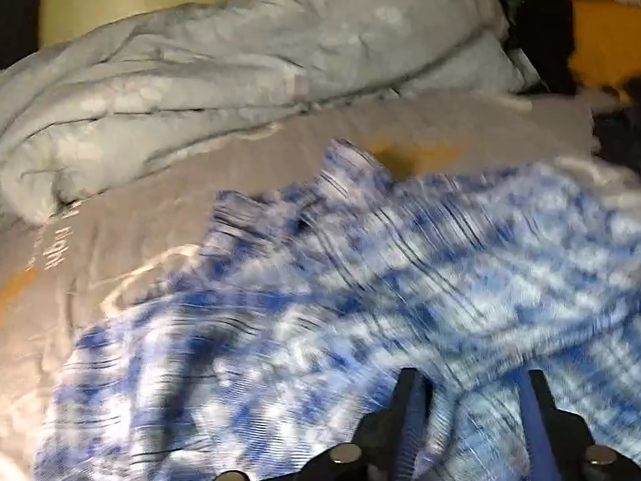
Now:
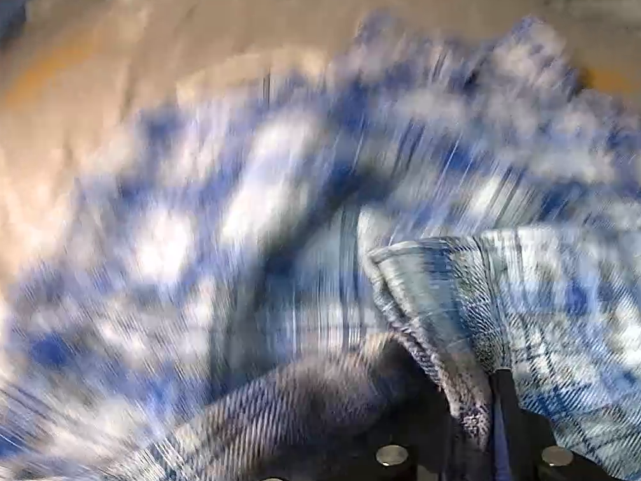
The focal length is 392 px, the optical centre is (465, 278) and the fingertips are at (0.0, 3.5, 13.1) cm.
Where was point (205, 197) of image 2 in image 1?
[132, 382]
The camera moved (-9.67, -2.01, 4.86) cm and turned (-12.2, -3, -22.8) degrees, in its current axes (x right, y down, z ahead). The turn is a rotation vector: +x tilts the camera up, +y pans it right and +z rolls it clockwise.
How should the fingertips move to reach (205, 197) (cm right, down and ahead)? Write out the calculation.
In image 1: (132, 382)
Lens distortion: too large to triangulate
Estimated depth: about 15.7 cm
Right of the camera: about -12.6 cm
Down from the camera: about -3.9 cm
From the fingertips = (right, down, depth) - fingertips = (-12.6, -3.9, 15.7) - (0.0, 3.5, 13.1) = (-12.6, -7.4, 2.6) cm
Would closing now pinch that exact spot? no
